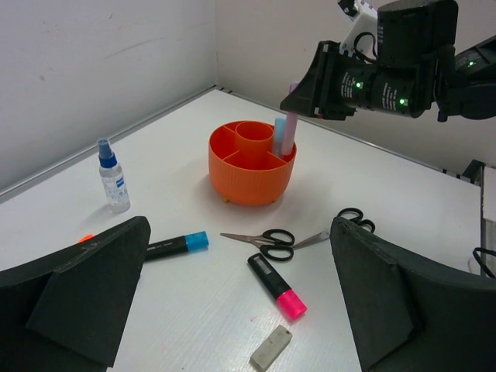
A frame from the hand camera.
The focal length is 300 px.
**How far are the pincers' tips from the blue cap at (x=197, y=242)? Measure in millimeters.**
I estimate 308 millimeters.

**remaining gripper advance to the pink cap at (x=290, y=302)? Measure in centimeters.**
5.1 centimeters ahead.

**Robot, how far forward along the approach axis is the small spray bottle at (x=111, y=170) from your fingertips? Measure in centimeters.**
21.5 centimeters ahead.

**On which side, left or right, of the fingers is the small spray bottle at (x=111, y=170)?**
Hmm, left.

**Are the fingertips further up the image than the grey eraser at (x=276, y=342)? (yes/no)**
Yes.

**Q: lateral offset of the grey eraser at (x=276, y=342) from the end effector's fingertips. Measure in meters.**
I'd say 0.036 meters right.

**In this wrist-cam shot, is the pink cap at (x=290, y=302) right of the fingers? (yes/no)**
yes

